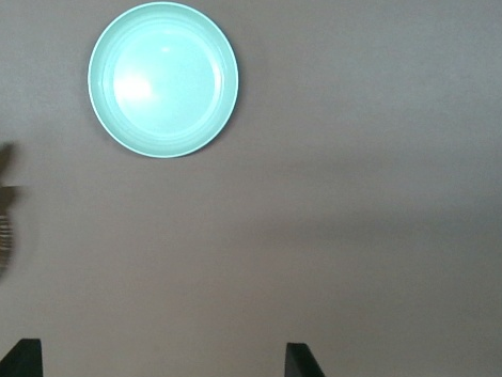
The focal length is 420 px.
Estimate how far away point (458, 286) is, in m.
0.63
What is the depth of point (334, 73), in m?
0.56
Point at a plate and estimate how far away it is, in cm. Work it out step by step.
Pixel: (163, 74)
Endpoints: (162, 2), (162, 157)
Size in the image = 157 - 2 = 155 px
Actual size ≈ 19.9 cm
Distance = focal length × actual size / size in the image = 420 × 19.9 / 155 = 53.9 cm
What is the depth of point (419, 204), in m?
0.60
